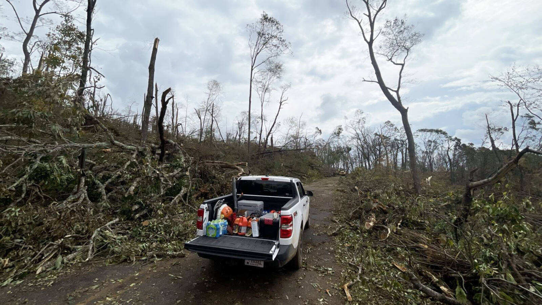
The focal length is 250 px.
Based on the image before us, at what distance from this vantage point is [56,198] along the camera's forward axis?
5805 millimetres

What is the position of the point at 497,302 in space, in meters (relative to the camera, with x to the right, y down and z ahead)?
(2.93, 1.94, 3.22)

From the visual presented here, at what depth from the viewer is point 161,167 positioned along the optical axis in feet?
25.7

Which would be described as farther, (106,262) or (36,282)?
(106,262)

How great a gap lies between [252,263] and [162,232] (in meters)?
3.06

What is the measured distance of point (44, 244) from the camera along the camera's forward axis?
14.3ft

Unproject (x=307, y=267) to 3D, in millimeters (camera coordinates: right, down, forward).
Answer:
(643, 2024, 4383)

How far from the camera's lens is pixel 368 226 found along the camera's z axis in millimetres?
6125

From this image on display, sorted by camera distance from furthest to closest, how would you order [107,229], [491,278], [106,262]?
[107,229], [106,262], [491,278]

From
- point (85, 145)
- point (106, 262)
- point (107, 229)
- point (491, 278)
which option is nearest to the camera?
point (491, 278)

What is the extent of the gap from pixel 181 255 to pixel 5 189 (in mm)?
3509

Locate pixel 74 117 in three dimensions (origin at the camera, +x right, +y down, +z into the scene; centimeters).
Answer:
(-459, -83, 581)

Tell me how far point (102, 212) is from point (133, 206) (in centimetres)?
63

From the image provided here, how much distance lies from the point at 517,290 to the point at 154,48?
13452 millimetres

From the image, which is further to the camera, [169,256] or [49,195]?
[49,195]

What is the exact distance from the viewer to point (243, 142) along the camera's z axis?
26.8 meters

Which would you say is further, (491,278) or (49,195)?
(49,195)

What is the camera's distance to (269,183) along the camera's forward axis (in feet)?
17.2

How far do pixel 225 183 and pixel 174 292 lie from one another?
6313 mm

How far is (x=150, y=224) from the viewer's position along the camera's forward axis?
5645 mm

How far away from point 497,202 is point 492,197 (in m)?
0.32

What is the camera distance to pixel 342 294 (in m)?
3.60

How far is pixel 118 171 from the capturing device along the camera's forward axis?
686cm
